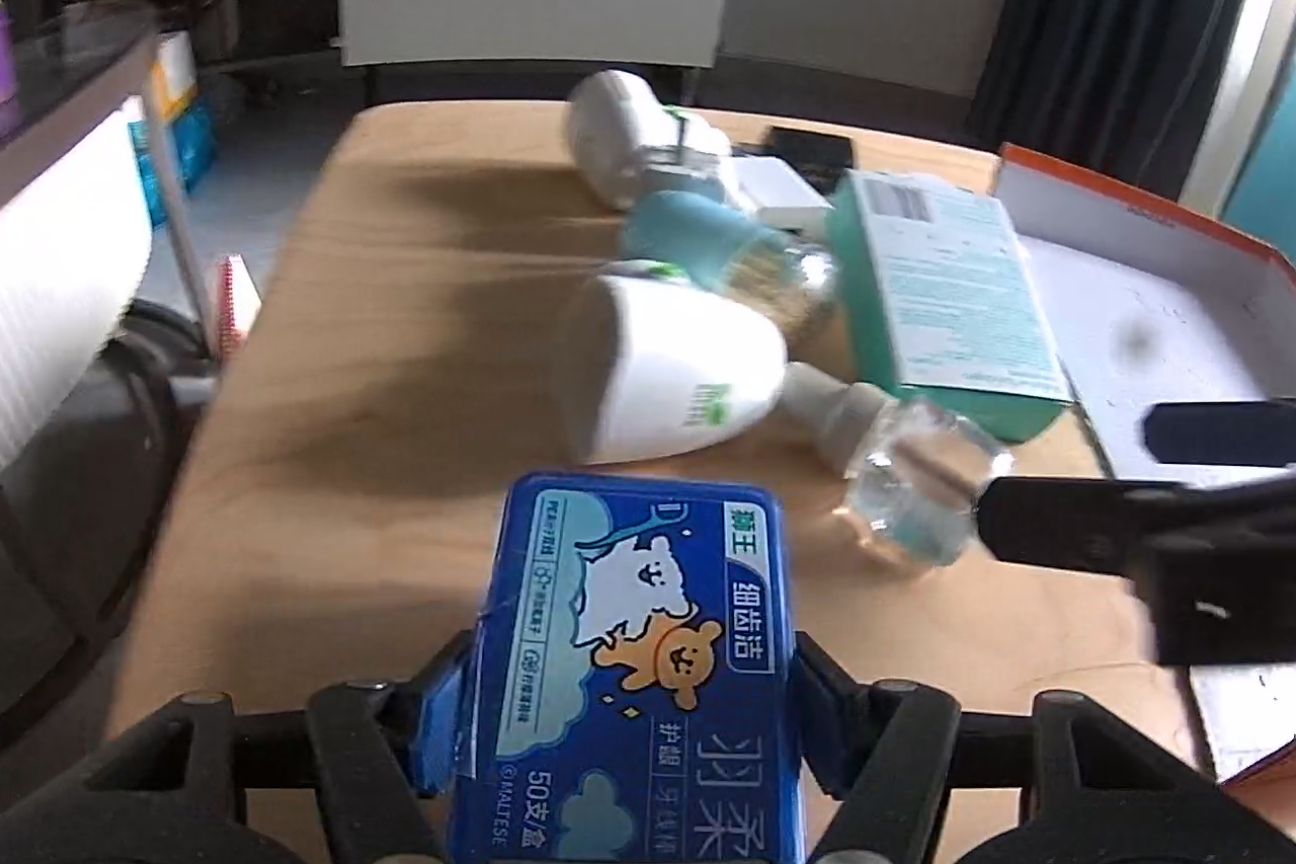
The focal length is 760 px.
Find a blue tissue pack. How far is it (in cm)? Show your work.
Pixel: (629, 728)
Edges: (468, 676), (789, 679)
Size in pixels = sqrt((789 - 468)^2 + (679 - 676)^2) = 321 px
True size ≈ 5.3 cm
Depth = focal length * true size / size in pixels = 760 * 5.3 / 321 = 12.5 cm
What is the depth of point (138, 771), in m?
0.075
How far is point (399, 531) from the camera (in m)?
0.186
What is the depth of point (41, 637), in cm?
47.5
